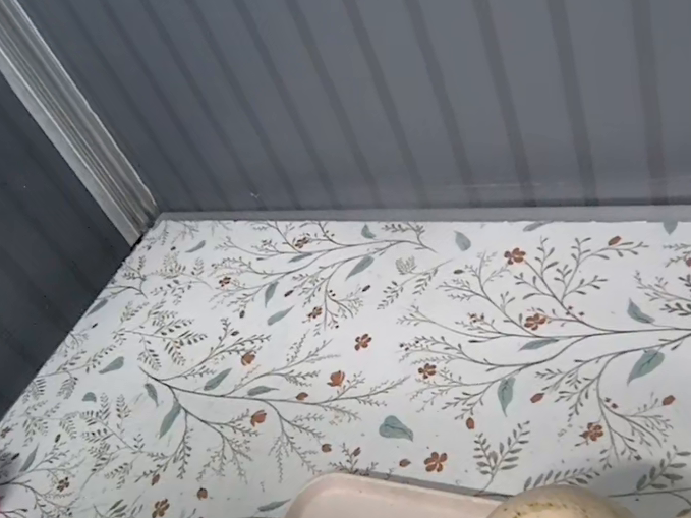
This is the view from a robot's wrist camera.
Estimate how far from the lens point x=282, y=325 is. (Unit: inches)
25.5 inches.
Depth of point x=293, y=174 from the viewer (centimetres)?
76.6 centimetres.
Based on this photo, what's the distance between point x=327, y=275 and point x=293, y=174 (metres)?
0.143 metres.
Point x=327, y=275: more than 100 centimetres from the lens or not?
No.
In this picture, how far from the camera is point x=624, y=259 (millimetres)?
527 millimetres.
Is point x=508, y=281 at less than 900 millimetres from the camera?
Yes.
